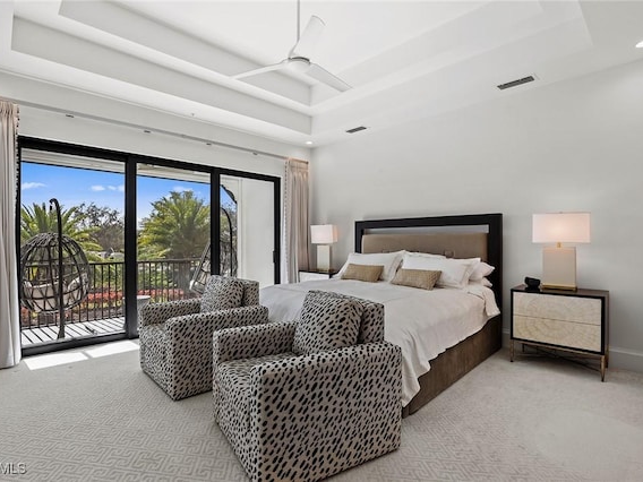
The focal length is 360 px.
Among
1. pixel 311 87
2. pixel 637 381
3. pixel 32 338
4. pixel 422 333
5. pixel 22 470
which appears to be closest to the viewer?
pixel 22 470

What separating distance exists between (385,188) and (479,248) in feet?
5.17

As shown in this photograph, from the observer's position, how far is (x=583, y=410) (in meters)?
2.54

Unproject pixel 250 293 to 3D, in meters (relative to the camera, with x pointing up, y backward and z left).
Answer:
(-0.45, -3.04, 0.61)

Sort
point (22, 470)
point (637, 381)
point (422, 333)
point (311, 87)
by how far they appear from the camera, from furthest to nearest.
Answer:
point (311, 87)
point (637, 381)
point (422, 333)
point (22, 470)

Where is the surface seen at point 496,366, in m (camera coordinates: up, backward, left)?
(-1.18, -3.42, -1.64)

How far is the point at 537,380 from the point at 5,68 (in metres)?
5.42

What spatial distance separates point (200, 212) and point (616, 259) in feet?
15.4

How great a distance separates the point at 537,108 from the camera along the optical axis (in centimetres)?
378

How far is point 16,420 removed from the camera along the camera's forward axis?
7.47 ft

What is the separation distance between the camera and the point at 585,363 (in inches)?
135

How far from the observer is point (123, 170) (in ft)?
13.8

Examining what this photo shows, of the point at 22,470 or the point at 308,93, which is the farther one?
the point at 308,93

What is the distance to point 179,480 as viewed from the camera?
1753 mm

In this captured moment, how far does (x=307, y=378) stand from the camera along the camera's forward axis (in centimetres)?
169

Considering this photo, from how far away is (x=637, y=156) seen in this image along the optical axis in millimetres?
3251

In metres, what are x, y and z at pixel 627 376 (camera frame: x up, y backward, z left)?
(-1.16, -3.17, -2.63)

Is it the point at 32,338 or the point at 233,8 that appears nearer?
the point at 233,8

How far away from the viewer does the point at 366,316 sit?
209 cm

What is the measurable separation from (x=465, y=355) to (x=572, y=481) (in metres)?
1.38

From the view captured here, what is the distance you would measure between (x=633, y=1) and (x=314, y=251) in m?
4.61

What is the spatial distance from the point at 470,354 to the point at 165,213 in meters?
3.88

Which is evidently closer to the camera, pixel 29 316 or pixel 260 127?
pixel 29 316
